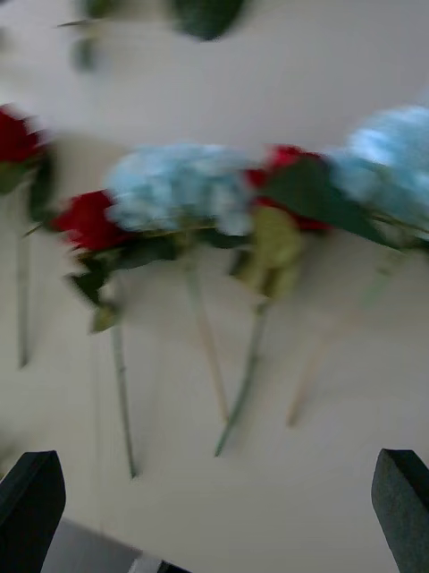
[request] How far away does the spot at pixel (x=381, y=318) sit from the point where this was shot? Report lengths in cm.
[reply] 29.5 cm
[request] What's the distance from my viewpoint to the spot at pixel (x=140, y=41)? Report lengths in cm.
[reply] 38.4 cm
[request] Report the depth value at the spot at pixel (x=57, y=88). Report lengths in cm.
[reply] 44.4 cm
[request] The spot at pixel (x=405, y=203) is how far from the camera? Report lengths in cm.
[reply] 25.3 cm
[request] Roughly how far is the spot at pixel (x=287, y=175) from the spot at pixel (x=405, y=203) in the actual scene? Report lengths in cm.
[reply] 8.8 cm
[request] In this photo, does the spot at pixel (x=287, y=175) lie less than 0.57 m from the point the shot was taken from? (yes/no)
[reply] yes
